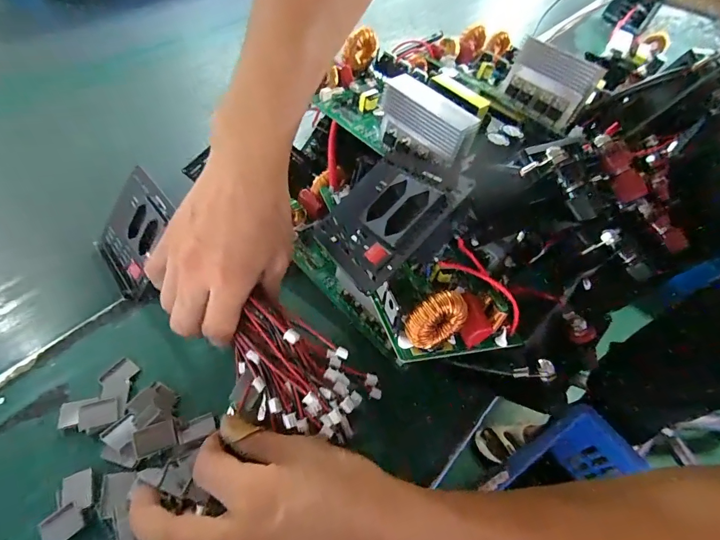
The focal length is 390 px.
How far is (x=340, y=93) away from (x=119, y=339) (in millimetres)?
280

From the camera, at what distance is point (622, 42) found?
579mm

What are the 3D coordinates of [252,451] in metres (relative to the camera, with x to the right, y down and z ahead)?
(-0.064, 0.109, 0.236)

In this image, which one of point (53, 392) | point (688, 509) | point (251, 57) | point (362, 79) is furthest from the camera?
point (362, 79)

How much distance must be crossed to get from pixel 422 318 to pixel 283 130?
150mm

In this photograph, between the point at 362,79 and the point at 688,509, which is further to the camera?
the point at 362,79

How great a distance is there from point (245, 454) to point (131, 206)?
0.250 meters

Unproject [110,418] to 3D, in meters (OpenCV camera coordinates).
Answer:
(-0.174, 0.104, 0.274)

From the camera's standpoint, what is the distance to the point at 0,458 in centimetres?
26.3

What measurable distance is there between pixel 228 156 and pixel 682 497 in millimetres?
317

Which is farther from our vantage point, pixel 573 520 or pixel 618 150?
pixel 618 150

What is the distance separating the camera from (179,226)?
0.865 ft

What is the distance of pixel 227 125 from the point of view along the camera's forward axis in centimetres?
25.2

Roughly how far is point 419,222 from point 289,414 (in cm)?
14.7

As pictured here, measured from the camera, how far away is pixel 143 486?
24.2 centimetres

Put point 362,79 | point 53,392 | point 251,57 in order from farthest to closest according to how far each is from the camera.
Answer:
point 362,79 → point 53,392 → point 251,57

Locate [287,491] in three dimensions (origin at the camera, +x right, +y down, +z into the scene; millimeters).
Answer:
(-39, 117, 209)

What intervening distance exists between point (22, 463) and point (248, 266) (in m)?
0.204

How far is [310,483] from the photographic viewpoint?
0.699ft

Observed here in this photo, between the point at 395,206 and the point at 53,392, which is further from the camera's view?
the point at 53,392

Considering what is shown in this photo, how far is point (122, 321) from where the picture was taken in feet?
1.071

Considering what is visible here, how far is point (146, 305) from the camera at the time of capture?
0.337m

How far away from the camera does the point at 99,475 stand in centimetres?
25.5
